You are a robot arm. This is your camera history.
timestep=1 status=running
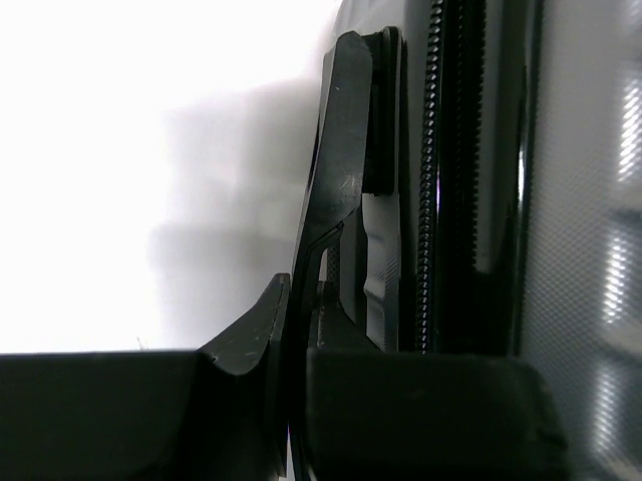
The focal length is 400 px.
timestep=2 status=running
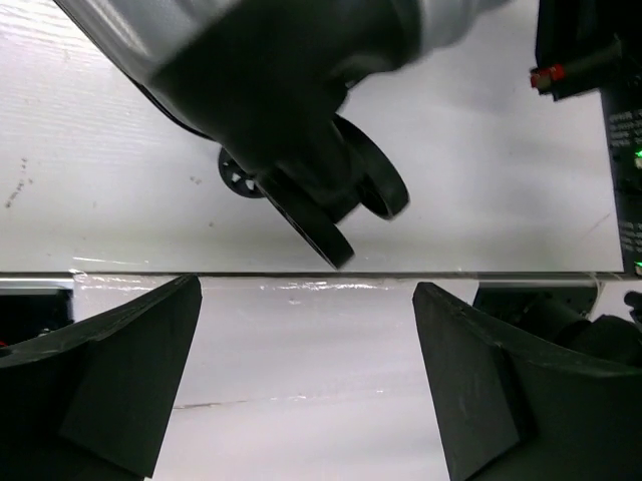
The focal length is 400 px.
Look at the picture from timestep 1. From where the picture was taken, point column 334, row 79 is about 10 cm away.
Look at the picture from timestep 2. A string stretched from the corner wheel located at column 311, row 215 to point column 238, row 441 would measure 37 cm.
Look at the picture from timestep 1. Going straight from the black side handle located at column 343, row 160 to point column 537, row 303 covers 6 cm.
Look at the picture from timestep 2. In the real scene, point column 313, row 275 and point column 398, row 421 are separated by 26 cm, point to point.
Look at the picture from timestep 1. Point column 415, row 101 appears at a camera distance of 10 cm.
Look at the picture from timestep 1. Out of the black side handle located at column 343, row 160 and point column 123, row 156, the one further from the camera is point column 123, row 156.
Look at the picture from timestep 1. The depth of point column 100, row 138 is 16 cm.
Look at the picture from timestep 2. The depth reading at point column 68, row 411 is 7 cm.
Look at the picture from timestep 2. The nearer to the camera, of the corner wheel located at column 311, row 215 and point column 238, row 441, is the corner wheel located at column 311, row 215.
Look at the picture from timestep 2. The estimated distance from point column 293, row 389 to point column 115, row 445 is 35 cm.
